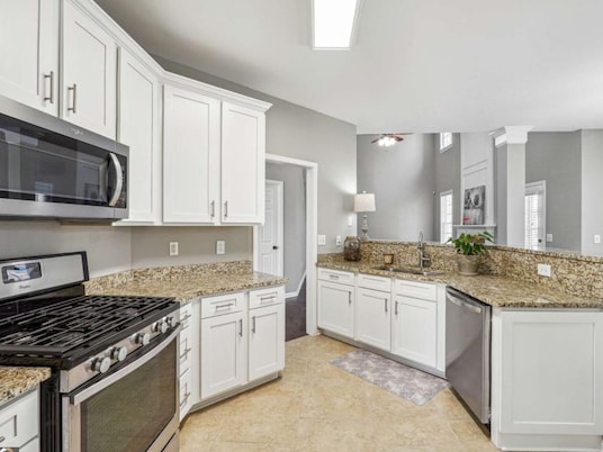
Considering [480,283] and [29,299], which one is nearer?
[29,299]

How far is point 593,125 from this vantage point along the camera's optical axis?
14.8 ft

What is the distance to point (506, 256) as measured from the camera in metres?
2.71

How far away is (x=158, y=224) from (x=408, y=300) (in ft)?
7.28

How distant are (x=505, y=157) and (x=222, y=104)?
420cm

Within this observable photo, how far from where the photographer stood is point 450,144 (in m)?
7.29

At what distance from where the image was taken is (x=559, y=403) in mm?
1848

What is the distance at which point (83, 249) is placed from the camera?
2.02 meters

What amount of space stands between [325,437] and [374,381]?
0.85 metres

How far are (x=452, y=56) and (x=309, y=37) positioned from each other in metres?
1.27

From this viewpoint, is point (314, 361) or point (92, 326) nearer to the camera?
point (92, 326)

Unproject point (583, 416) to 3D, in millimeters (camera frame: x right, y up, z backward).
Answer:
(1676, -1134, -1834)

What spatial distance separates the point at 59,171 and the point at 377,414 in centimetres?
240

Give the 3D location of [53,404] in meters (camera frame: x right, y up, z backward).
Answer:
(-0.79, -0.57, -1.01)

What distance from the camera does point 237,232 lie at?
3058 mm

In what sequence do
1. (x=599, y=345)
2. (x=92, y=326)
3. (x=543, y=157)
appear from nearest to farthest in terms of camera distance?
(x=92, y=326) → (x=599, y=345) → (x=543, y=157)

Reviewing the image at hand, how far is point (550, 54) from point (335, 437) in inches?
133

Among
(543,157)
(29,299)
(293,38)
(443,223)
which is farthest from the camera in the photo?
(443,223)

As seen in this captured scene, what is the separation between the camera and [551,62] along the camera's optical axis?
2727mm

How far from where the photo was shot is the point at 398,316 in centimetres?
300

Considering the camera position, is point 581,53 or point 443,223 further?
point 443,223

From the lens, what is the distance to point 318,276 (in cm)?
381

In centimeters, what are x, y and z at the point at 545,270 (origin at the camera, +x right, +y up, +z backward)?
(177, -32, -227)
